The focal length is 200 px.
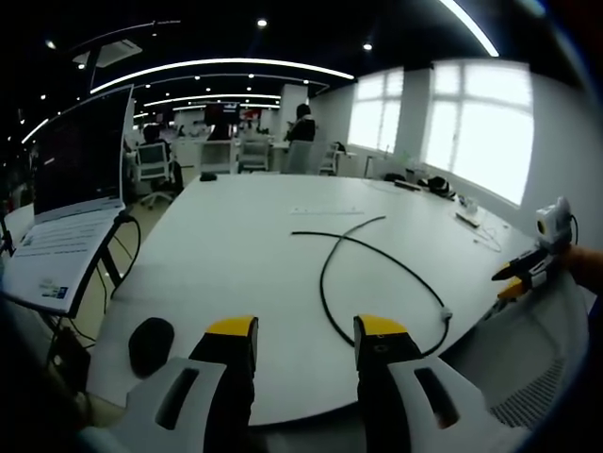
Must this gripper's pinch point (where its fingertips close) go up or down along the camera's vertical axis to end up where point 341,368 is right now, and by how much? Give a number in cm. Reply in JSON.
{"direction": "down", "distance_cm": 13.5}

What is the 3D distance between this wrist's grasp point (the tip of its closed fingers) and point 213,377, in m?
0.075

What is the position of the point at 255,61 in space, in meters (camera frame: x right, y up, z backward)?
(-1.027, 3.488, -3.028)

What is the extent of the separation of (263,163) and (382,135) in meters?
2.145

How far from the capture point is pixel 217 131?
83.62 inches

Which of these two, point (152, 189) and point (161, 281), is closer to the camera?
point (161, 281)

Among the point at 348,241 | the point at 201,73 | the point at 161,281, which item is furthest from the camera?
the point at 201,73

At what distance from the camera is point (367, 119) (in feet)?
10.947

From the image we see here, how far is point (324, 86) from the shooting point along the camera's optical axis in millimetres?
4337

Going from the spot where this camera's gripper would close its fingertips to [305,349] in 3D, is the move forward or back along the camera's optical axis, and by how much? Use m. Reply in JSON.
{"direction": "forward", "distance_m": 0.132}

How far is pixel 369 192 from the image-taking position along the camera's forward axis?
1.040m

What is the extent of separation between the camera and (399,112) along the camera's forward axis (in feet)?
8.462

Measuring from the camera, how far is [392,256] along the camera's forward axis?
19.38 inches

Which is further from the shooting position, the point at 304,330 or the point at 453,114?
the point at 453,114

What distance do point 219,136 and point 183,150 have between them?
120.83 inches

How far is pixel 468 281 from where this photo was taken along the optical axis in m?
0.397

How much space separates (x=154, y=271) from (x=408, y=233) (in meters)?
0.754

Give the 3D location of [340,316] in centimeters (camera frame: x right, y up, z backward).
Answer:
(6.1, -14.9, -30.8)

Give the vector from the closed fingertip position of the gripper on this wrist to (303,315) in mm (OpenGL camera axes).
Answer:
(-5, -86, -189)

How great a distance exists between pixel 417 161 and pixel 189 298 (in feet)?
9.655

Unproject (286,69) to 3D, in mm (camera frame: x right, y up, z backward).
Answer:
(-411, 3678, -3557)

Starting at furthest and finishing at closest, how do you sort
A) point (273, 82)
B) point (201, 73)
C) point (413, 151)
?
point (273, 82), point (201, 73), point (413, 151)

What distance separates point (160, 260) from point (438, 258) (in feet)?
2.445

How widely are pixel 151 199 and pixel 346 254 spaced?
333.9cm

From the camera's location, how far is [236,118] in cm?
276.6

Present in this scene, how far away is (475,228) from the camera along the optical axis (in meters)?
0.779

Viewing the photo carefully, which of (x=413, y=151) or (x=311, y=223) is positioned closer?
(x=311, y=223)
